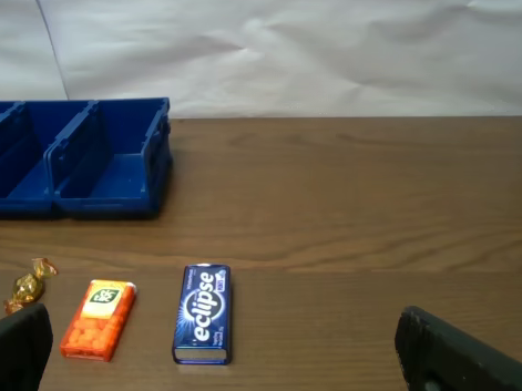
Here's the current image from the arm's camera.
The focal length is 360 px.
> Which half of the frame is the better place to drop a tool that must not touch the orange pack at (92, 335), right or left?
Right.
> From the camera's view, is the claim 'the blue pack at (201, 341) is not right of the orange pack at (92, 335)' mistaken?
Yes.
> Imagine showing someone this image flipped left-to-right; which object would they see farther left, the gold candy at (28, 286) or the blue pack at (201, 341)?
The blue pack.
